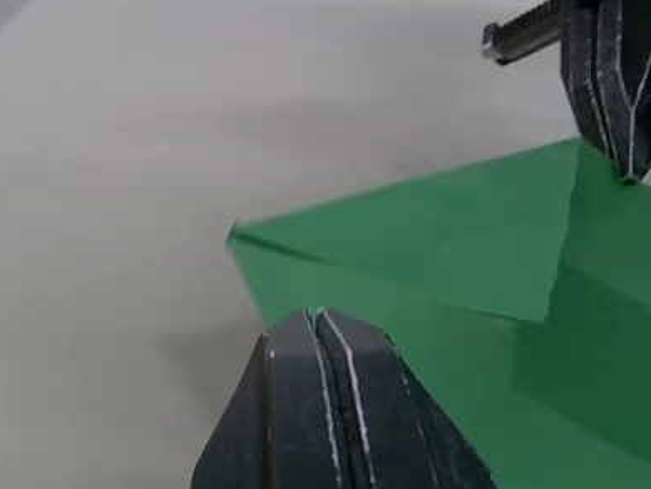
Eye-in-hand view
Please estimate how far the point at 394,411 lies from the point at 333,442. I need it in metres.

Roughly 0.008 metres

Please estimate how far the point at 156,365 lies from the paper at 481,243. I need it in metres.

Roughly 0.104 metres

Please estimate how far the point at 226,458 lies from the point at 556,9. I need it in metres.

Roughly 0.202 metres

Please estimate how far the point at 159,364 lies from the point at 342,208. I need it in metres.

Roughly 0.082 metres

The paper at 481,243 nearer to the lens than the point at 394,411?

No

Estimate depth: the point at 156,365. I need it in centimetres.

Roughly 19.5 centimetres

